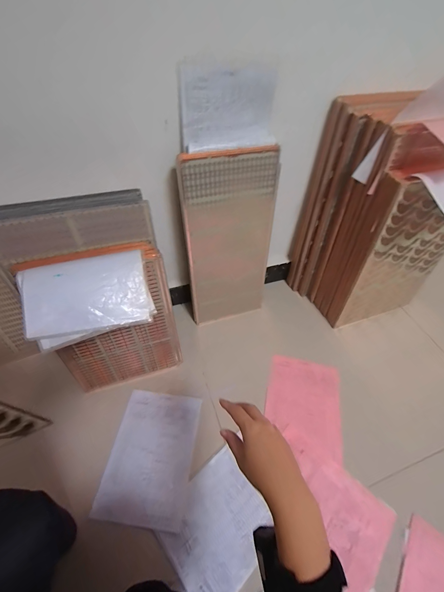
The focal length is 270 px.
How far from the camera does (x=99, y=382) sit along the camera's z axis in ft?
2.454

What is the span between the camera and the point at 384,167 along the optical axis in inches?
23.75

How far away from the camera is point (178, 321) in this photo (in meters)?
0.899

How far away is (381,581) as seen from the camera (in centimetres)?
53.2

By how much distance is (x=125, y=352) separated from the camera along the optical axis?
0.711 meters

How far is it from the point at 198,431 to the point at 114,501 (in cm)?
23.5

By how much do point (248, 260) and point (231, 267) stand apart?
55mm

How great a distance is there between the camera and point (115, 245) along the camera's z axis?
56.9cm

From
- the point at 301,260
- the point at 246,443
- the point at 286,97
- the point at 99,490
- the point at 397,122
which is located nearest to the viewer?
the point at 246,443

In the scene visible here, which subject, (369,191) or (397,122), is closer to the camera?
(397,122)

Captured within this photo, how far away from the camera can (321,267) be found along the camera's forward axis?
879 mm

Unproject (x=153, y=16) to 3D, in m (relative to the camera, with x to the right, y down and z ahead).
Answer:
(-0.120, -0.489, 0.467)

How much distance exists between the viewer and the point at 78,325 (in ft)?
1.590

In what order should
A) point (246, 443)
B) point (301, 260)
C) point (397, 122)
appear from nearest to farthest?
point (246, 443)
point (397, 122)
point (301, 260)

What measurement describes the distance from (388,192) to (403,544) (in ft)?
2.514

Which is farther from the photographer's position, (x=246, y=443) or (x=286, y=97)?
(x=286, y=97)

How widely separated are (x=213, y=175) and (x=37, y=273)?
0.408 metres

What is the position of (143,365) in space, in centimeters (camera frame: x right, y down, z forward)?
(-22.4, 19.9, 76.1)

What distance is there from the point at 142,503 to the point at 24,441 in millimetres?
408

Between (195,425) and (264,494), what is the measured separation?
44.1 centimetres

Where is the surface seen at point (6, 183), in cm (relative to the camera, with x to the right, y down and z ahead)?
(-43.2, -22.6, 53.3)

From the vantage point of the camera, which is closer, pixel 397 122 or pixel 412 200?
pixel 397 122

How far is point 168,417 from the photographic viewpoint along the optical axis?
717 mm
